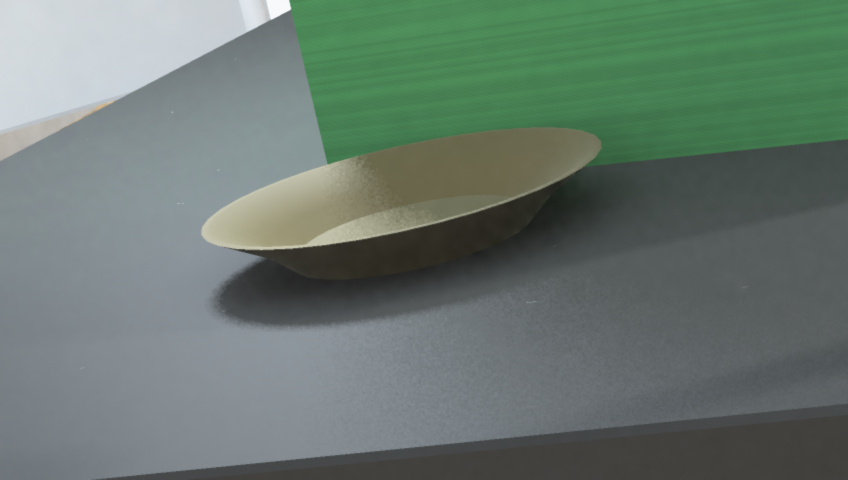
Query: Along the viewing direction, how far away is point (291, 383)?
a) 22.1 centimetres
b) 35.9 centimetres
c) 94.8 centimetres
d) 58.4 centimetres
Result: d
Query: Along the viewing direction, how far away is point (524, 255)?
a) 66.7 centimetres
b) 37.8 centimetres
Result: a
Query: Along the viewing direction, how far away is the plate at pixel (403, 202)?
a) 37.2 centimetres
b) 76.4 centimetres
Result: b
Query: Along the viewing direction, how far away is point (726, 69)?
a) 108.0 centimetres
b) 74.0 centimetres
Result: b
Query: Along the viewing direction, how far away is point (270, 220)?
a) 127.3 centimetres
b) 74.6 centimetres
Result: b
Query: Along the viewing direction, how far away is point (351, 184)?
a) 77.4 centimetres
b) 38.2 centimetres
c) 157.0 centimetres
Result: a
